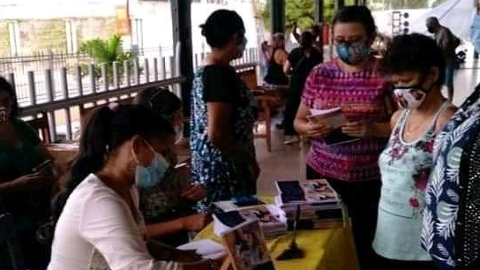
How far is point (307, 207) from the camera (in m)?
1.73
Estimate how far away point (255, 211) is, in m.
1.73
